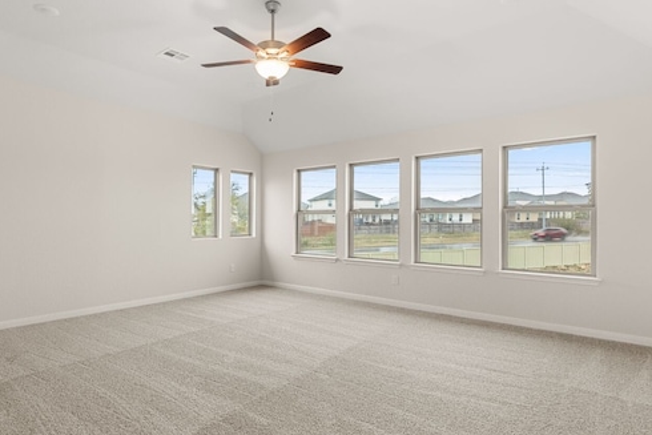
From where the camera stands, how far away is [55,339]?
3.68 m

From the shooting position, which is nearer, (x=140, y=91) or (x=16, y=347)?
(x=16, y=347)

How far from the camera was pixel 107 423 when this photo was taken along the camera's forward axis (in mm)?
2213

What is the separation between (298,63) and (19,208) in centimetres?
345

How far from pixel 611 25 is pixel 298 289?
16.4 ft

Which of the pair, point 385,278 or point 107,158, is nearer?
point 107,158

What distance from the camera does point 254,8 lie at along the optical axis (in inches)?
136

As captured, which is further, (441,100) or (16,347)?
(441,100)

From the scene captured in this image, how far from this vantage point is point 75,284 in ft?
15.0

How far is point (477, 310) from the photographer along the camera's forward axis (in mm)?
5035

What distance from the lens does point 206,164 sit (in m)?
6.14

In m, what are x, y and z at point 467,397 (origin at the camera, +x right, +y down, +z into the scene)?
(0.96, 1.24, 2.81)

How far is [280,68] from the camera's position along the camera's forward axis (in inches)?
131

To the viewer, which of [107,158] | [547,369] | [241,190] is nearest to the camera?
[547,369]

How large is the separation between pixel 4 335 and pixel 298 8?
168 inches

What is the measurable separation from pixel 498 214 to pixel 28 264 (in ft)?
17.9

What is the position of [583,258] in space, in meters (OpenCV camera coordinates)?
(2.75, 0.45, 4.55)

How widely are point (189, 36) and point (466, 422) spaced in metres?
4.05

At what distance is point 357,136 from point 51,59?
3.96 metres

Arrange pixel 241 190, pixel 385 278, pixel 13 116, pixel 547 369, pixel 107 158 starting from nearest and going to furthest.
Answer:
1. pixel 547 369
2. pixel 13 116
3. pixel 107 158
4. pixel 385 278
5. pixel 241 190

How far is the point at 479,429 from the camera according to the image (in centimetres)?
239

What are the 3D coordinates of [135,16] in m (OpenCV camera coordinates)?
(-1.75, -1.83, 3.53)

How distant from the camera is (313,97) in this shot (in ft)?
18.1
